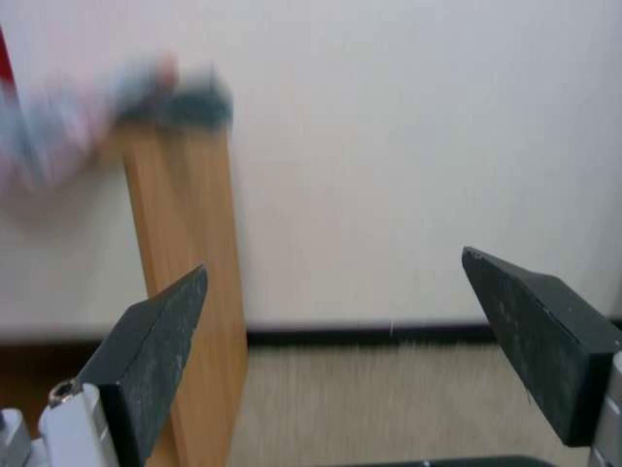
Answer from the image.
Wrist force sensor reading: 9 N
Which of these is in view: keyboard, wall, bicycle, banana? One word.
Wall
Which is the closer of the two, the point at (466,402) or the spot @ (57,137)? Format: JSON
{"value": "spot @ (57,137)"}
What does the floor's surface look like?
The floor is beige with a fine, speckled texture.
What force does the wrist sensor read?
The wrist force sensor reads 9 N.
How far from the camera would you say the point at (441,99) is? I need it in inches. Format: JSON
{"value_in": 25.0}
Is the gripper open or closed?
It's open.
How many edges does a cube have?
A cube has 12 edges.
